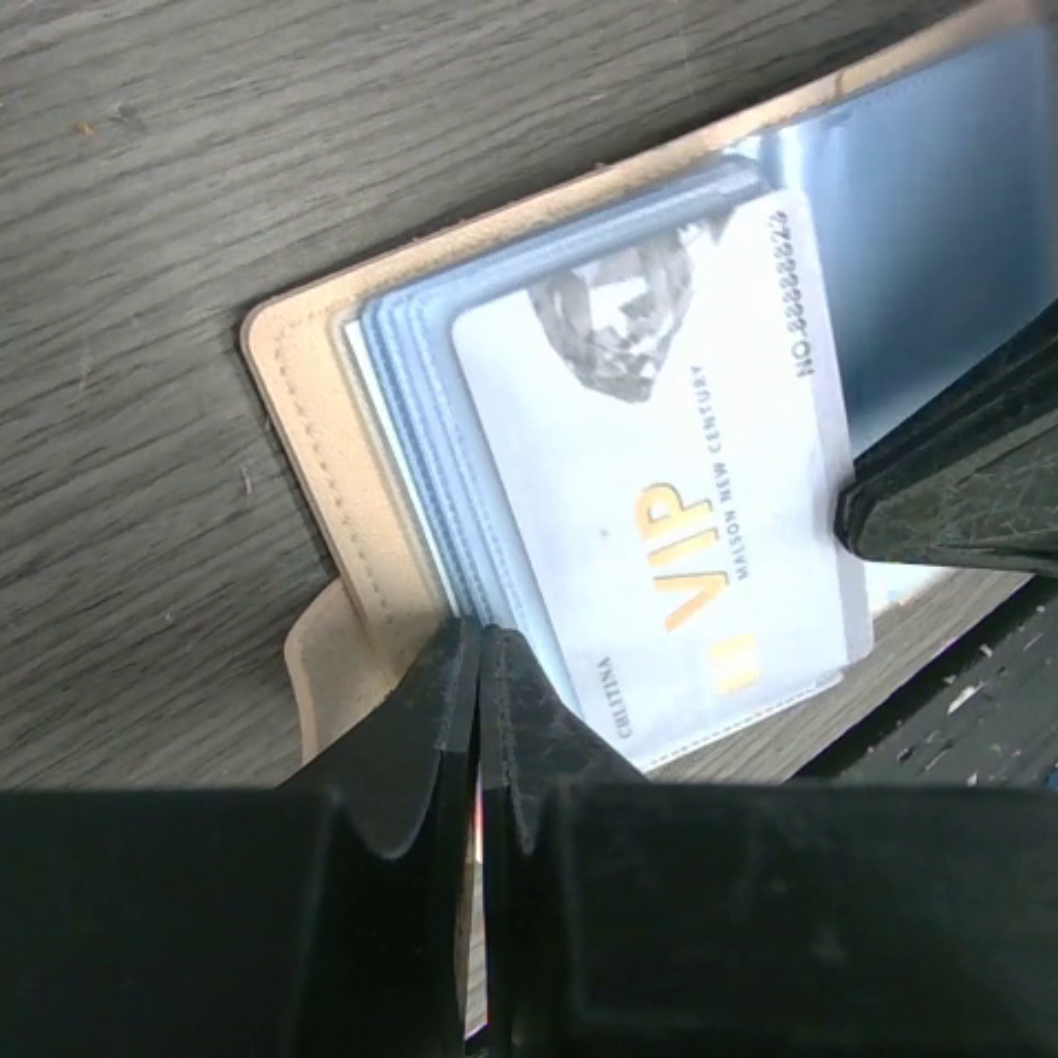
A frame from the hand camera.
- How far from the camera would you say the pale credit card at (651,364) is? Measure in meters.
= 0.137
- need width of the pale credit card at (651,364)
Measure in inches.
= 2.2
